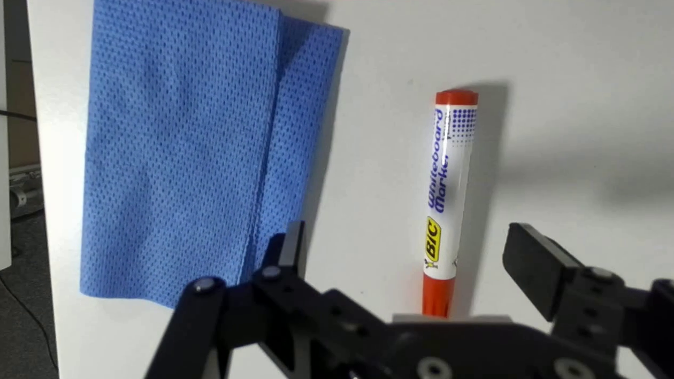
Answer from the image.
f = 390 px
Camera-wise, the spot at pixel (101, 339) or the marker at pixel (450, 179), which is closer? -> the marker at pixel (450, 179)
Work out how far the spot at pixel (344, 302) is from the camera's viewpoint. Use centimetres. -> approx. 9.6 cm
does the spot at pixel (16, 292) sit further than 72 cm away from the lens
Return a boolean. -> true
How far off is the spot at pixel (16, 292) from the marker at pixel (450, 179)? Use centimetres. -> approx. 145.1 cm
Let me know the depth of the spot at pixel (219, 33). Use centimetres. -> approx. 19.9 cm
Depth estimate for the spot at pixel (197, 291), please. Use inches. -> approx. 4.1 in
